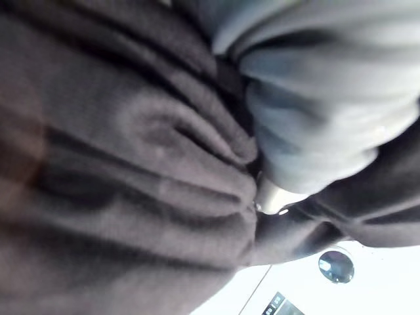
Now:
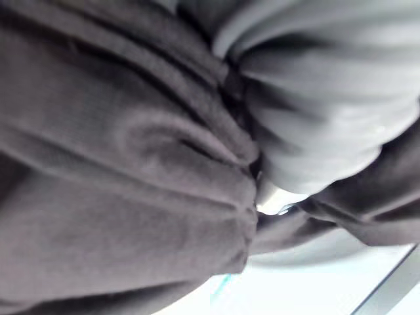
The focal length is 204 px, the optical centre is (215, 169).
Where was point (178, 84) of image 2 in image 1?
moved
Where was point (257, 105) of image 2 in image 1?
on the gripper
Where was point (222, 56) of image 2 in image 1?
moved
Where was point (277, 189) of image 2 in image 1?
on the gripper
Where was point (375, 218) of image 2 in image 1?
on the gripper
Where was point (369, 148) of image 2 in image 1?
on the gripper
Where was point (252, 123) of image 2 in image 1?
on the gripper
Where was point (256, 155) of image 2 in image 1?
on the gripper
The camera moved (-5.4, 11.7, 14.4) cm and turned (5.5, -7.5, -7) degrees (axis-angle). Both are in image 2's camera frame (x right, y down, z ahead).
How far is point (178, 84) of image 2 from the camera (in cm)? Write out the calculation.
Match in image 1: it moved, so can't triangulate
Depth ≈ 6.5 cm
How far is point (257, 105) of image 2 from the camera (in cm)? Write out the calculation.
Match in image 1: it moves with the camera, so can't triangulate
Depth ≈ 6.7 cm
